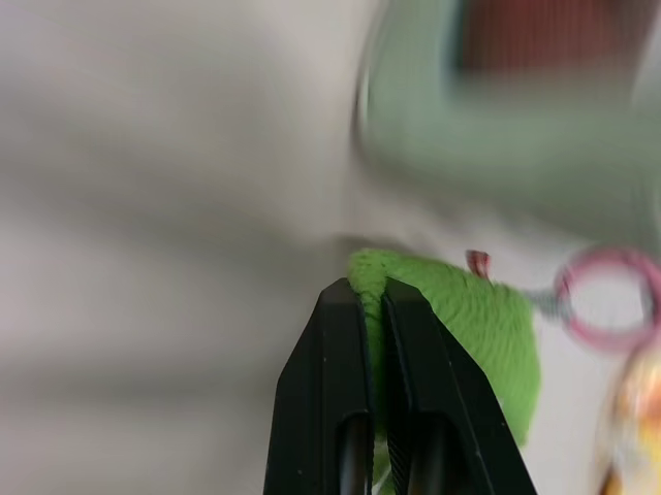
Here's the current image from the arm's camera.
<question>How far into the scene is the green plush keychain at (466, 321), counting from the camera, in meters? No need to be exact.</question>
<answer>About 0.11 m</answer>
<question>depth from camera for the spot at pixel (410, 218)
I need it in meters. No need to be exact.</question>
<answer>About 0.13 m</answer>
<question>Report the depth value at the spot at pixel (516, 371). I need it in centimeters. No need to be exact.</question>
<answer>About 11 cm</answer>
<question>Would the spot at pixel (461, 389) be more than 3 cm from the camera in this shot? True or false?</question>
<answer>True</answer>
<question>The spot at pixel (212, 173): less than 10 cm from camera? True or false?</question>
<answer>True</answer>
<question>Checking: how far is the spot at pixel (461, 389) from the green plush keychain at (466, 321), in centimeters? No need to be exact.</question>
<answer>About 5 cm</answer>
